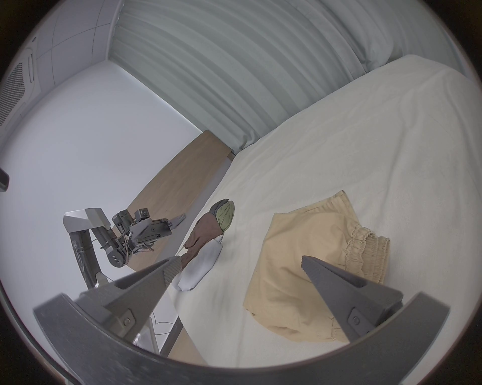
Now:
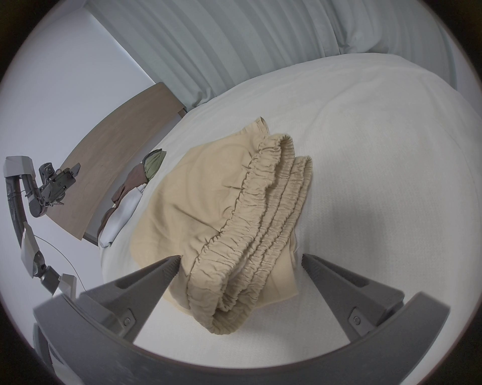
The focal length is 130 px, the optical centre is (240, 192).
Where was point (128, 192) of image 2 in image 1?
[206, 243]
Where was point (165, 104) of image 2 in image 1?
[215, 150]
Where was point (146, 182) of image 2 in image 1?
[222, 233]
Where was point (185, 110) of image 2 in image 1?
[233, 153]
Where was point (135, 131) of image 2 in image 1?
[193, 178]
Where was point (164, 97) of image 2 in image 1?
[213, 143]
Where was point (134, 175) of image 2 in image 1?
[206, 225]
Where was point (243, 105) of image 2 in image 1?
[306, 160]
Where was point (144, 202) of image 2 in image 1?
[228, 255]
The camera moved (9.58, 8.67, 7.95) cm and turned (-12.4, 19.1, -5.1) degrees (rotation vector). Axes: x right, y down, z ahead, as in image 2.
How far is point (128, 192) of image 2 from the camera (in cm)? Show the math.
In image 1: (206, 243)
Lens distortion: too large to triangulate
Depth by eye ≈ 39.8 cm
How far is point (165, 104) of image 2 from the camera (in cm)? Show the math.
In image 1: (215, 150)
Lens distortion: too large to triangulate
Depth by eye ≈ 102.1 cm
